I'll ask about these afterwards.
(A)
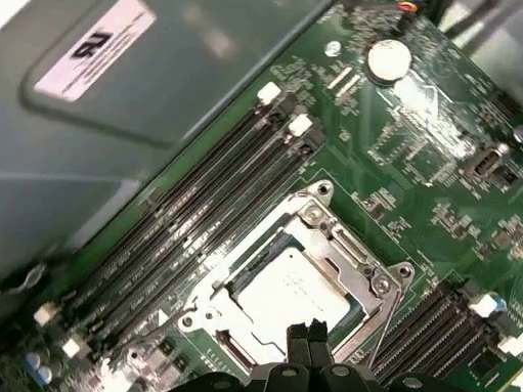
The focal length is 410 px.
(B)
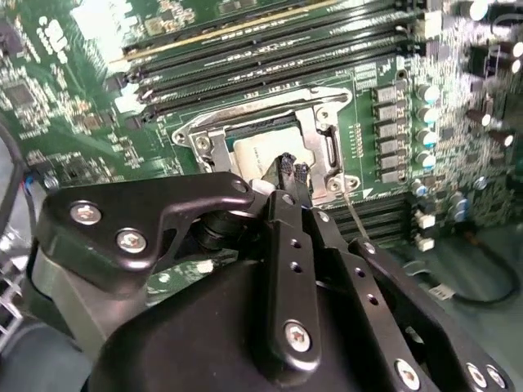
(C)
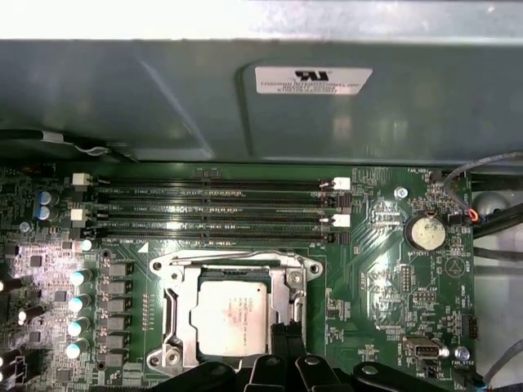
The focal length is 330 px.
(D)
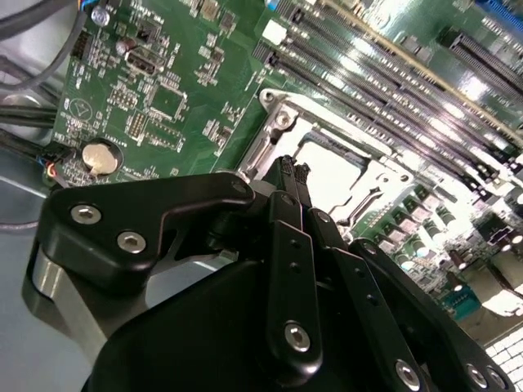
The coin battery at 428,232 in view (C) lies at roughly 18.8cm from the camera.
